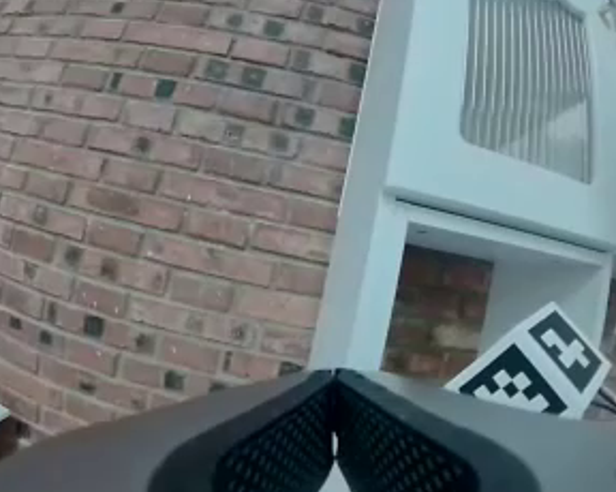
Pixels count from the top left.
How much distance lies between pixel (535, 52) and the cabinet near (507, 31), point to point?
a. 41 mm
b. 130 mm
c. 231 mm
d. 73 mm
a
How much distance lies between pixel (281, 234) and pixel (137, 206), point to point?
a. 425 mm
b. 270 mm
b
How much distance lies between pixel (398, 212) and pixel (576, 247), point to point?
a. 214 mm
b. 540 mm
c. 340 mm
a
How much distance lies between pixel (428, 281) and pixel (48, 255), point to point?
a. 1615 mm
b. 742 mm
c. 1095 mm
b
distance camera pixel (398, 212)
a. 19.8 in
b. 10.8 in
b
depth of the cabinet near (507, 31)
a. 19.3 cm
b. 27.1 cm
b
